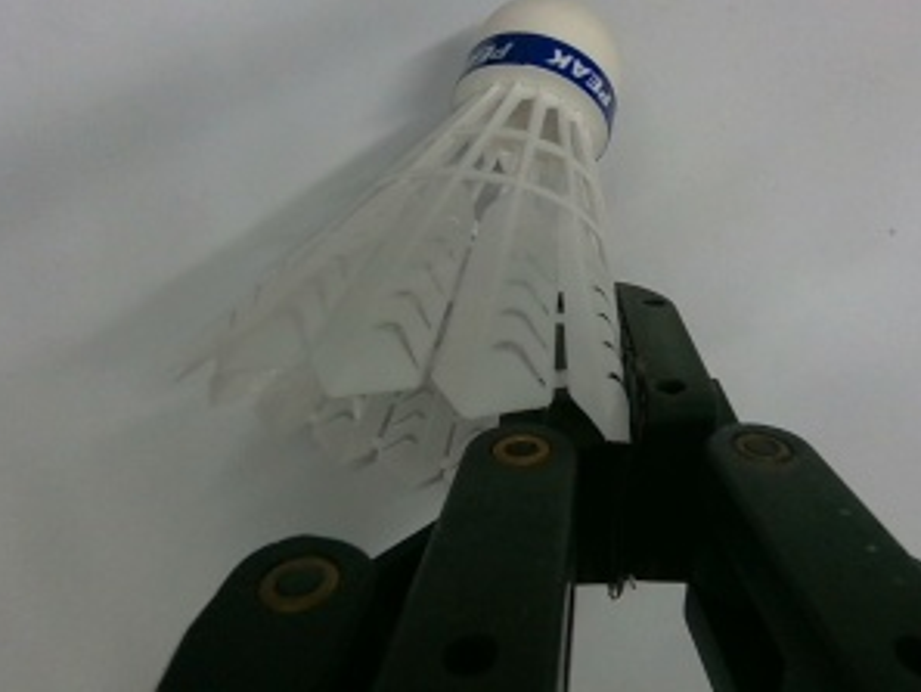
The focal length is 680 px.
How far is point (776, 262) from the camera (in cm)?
13.2
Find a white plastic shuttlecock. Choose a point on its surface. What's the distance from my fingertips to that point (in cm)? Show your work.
Where the fingertips would meet: pixel (597, 364), depth ≈ 11.4 cm
White plastic shuttlecock: pixel (386, 342), depth ≈ 8.6 cm
Forward = object depth - fingertip depth = 8.6 - 11.4 = -2.8 cm
Right of the fingertips ≈ -2.9 cm
Down from the fingertips ≈ -0.5 cm
Straight-line distance = √(forward² + right² + down²) = √((-2.8)² + (-2.9)² + (-0.5)²) = 4.1 cm
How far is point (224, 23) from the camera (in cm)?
12.2
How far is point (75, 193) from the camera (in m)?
0.117
